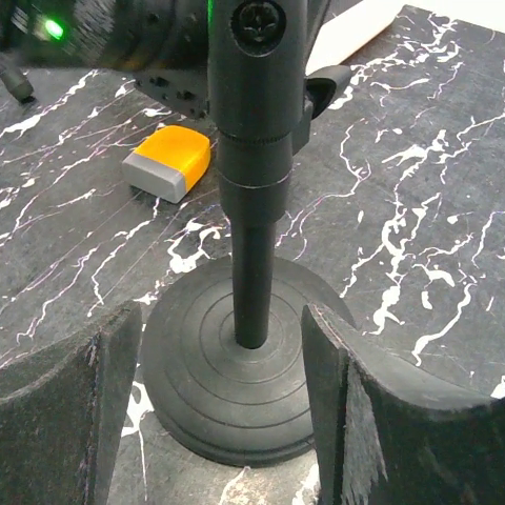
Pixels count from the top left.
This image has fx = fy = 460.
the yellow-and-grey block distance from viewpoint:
294 mm
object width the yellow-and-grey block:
54 mm
